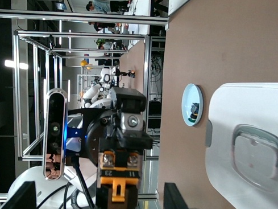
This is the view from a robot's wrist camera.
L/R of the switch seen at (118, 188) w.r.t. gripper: Right
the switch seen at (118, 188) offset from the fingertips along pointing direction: 4 centimeters
